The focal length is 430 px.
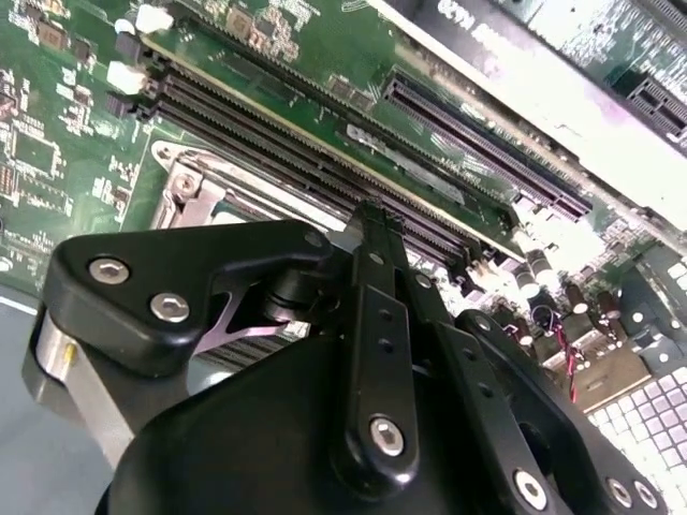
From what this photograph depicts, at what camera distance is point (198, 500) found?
0.050m

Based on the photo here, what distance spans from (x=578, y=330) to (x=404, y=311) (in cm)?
13.8

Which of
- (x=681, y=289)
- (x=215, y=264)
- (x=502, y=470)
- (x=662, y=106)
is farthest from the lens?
(x=681, y=289)

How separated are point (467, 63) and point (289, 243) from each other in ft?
0.187

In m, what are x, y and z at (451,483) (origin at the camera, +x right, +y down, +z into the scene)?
(0.018, 0.036, 0.068)

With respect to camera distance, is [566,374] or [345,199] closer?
[345,199]

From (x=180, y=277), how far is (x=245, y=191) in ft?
0.310

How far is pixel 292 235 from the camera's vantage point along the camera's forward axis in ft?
0.363

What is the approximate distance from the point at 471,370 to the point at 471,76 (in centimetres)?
5.6

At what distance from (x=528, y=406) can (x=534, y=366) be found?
1.3 cm

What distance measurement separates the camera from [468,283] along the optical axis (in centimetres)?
17.4

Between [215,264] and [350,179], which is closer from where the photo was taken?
[215,264]

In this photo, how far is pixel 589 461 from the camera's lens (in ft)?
0.261

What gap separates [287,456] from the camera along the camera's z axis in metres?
0.060

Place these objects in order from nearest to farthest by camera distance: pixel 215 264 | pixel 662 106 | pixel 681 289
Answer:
pixel 215 264 → pixel 662 106 → pixel 681 289

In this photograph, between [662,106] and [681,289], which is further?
[681,289]

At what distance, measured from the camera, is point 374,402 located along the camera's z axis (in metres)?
0.067

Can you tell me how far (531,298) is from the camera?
19.7 cm

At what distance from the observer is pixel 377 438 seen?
61 mm

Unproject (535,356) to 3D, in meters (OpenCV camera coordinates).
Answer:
(0.095, 0.050, 0.208)

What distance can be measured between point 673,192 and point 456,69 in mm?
51

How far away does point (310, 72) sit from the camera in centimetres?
14.2

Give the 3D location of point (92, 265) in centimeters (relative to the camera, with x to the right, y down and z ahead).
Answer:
(-4.2, 0.2, 7.1)
